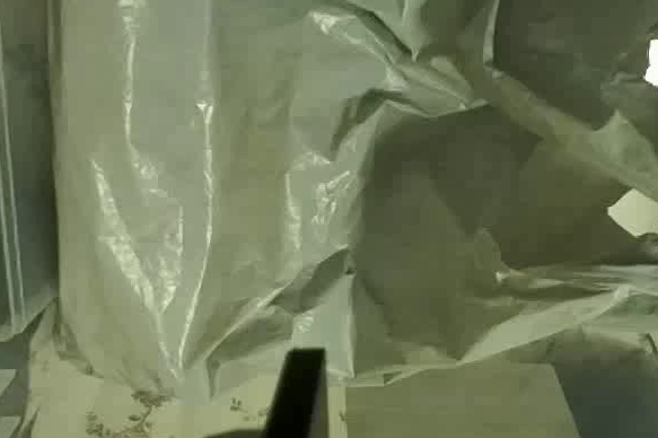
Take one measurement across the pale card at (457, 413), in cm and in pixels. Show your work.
Real span ≈ 16.1 cm
Endpoints: (345, 413), (571, 413)
Apparent span = 571 − 345 = 226 px
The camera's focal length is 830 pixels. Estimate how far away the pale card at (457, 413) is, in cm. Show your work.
Distance = focal length × real span ÷ apparent span = 830 × 16.1 ÷ 226 = 59.1 cm
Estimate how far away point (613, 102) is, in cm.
35.4
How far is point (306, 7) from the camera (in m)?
0.391
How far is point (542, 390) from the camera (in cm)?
61.9
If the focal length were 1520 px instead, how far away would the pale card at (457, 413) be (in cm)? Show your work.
Distance = focal length × real span ÷ apparent span = 1520 × 16.1 ÷ 226 = 108.3 cm
